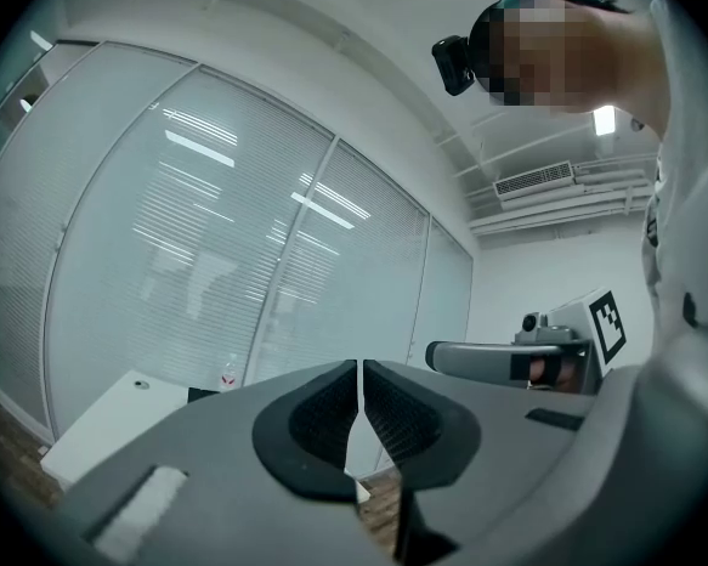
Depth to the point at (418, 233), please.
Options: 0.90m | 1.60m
1.60m
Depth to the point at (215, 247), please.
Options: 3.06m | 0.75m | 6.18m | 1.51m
0.75m
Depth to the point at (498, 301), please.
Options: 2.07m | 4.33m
2.07m
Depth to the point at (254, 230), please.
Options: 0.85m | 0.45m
0.85m
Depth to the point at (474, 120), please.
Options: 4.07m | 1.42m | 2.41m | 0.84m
1.42m
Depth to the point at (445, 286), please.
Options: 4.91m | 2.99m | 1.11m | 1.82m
1.82m
